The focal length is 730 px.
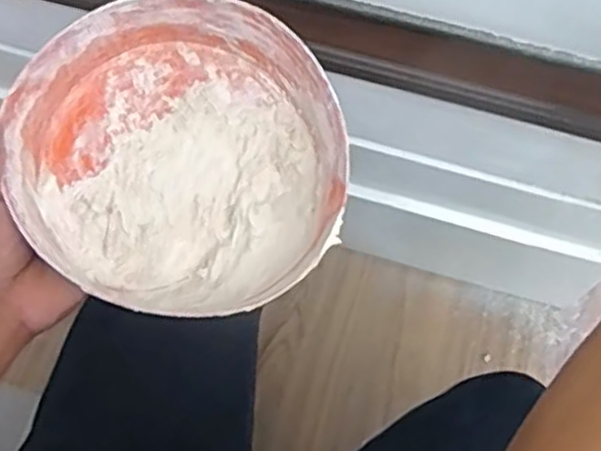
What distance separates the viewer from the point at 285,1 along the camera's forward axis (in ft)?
1.925

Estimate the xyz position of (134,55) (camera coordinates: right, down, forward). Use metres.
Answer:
(-0.116, -0.119, 0.507)

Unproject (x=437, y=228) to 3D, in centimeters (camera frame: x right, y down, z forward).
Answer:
(18.3, 0.4, 98.3)

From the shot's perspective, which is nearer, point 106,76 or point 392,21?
point 106,76

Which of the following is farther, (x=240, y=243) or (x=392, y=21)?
(x=392, y=21)

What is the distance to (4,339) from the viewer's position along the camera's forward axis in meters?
0.451

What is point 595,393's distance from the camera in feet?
1.144

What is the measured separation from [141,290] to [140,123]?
4.52 inches

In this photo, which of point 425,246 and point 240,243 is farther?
point 425,246

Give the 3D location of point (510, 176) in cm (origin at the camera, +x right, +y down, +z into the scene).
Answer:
(20.7, -4.8, 72.7)

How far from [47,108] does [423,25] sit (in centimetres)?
28.6

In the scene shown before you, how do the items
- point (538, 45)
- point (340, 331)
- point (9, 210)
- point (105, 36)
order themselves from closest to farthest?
1. point (9, 210)
2. point (105, 36)
3. point (538, 45)
4. point (340, 331)

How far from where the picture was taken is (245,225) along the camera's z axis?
48.2 centimetres

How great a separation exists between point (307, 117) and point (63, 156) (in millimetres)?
168

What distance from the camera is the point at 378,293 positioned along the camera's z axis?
0.983m

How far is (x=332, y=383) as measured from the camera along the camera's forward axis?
936 millimetres

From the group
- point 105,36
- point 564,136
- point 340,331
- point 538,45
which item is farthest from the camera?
point 340,331

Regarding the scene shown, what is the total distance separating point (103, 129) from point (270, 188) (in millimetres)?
121

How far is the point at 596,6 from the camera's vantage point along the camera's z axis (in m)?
0.507

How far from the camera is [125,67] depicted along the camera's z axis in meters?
0.507

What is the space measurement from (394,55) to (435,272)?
444 mm

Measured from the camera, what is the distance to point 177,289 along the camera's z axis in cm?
47.7

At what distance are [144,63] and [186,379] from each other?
12.22 inches
